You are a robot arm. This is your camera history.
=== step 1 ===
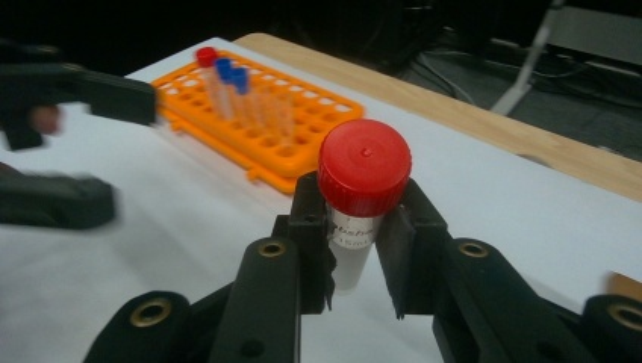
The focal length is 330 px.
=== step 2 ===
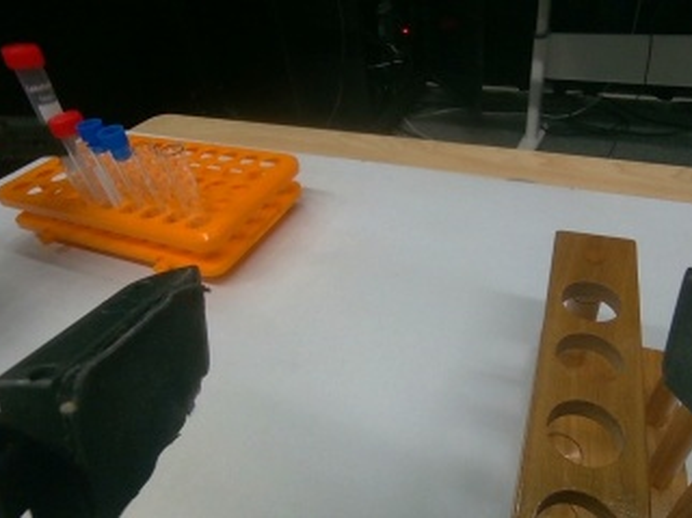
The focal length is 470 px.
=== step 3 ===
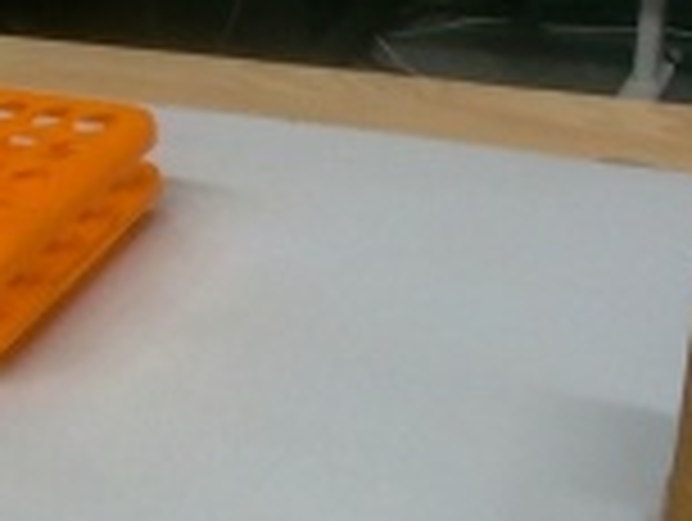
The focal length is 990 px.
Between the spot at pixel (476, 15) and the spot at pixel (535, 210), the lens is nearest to the spot at pixel (535, 210).
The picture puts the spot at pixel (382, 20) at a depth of 209.0 cm.
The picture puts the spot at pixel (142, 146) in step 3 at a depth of 38.7 cm.
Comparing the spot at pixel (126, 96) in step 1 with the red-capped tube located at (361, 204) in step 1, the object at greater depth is the spot at pixel (126, 96) in step 1.
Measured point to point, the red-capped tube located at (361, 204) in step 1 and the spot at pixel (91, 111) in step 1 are 18.4 cm apart.
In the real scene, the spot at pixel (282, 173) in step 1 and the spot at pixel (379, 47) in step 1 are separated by 141.1 cm, point to point.
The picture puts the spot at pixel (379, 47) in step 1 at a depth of 153.0 cm.
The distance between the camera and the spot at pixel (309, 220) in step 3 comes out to 40.9 cm.
